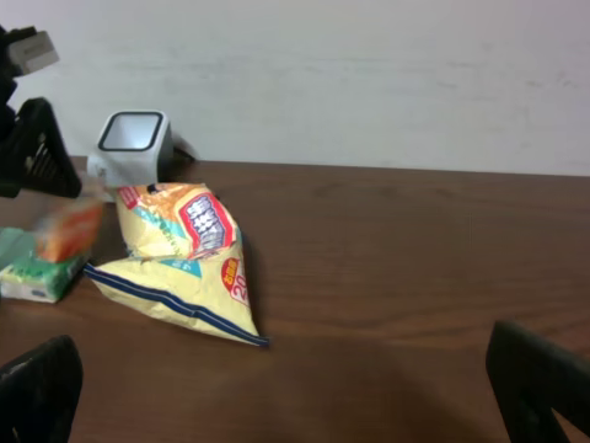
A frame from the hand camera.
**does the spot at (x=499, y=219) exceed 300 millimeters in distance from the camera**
Yes

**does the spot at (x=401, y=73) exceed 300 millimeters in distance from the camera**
Yes

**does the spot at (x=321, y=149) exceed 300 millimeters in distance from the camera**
Yes

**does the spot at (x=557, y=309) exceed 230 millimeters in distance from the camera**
Yes

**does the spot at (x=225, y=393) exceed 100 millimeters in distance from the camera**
Yes

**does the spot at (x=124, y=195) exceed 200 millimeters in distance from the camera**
Yes

